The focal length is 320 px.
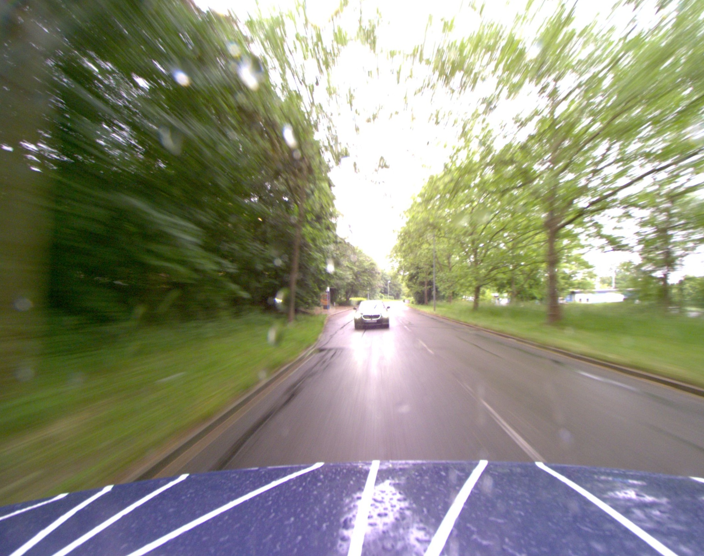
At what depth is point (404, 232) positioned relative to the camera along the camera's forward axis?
24411mm

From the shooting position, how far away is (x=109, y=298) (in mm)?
8561

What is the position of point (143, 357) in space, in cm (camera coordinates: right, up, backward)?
(-433, -168, -696)

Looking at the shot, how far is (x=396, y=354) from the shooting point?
30.1 ft

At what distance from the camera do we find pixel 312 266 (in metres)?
20.0

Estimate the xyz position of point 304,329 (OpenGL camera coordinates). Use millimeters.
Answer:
(-2036, -2328, -14312)

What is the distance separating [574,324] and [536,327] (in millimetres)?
1345

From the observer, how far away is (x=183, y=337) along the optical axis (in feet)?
29.4

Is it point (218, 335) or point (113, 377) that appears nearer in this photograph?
point (113, 377)

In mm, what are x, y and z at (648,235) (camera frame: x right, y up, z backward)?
(21831, 3123, -21927)

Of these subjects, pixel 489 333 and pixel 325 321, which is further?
pixel 325 321

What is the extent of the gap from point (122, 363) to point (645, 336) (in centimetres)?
1324

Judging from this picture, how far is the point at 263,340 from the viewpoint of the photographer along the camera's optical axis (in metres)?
9.53

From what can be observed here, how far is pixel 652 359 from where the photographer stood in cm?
668

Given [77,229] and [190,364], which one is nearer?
[77,229]

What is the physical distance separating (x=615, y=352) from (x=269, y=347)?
8955mm

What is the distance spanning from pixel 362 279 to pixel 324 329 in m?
41.3

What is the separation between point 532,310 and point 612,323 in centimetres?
761

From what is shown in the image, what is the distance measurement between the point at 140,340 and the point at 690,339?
14.2 metres

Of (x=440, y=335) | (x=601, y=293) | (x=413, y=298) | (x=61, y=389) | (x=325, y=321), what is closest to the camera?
(x=61, y=389)

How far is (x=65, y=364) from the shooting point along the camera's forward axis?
19.0ft

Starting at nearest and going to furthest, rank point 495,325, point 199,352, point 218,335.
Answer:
point 199,352, point 218,335, point 495,325

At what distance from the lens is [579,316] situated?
40.5 feet
